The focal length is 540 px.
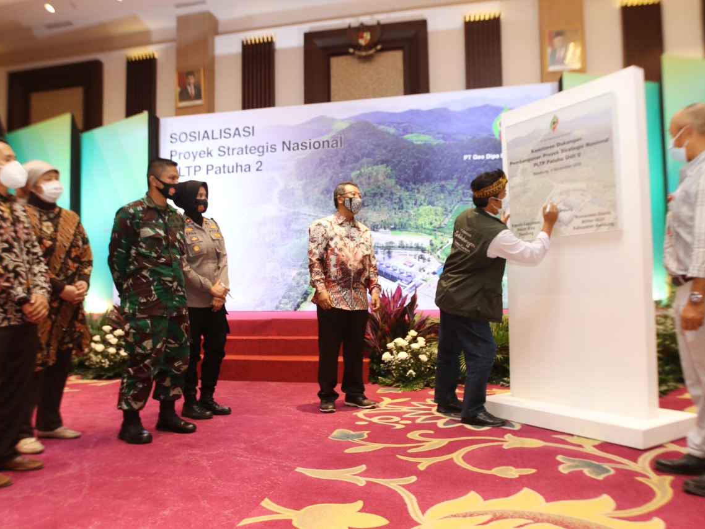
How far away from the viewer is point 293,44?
7.94 meters

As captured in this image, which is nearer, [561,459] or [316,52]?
[561,459]

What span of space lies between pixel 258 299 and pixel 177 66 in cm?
378

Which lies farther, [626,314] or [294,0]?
[294,0]

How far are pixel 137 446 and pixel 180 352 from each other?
512 millimetres

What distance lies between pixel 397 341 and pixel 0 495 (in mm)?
2951

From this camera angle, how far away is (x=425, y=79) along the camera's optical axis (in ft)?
24.1

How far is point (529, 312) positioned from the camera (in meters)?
3.24

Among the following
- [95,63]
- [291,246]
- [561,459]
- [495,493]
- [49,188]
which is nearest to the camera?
[495,493]

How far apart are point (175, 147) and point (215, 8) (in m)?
2.30

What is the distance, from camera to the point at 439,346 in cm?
332

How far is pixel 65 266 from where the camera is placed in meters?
2.91

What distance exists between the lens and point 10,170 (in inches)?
87.4

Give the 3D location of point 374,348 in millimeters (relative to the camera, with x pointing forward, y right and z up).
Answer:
(4715, 195, -730)

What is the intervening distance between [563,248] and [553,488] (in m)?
1.45

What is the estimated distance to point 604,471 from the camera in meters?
2.20

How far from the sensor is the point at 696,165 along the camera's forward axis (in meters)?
2.07

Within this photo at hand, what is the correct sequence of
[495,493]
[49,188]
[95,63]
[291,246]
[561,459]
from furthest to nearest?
[95,63] > [291,246] > [49,188] > [561,459] > [495,493]

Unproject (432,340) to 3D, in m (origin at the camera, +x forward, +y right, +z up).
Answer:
(4.76, 0.70, -0.67)

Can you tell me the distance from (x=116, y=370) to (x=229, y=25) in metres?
5.56

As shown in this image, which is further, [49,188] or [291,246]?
[291,246]

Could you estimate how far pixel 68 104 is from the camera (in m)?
8.83

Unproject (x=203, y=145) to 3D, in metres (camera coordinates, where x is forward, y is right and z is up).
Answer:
(7.20, -1.99, 1.59)
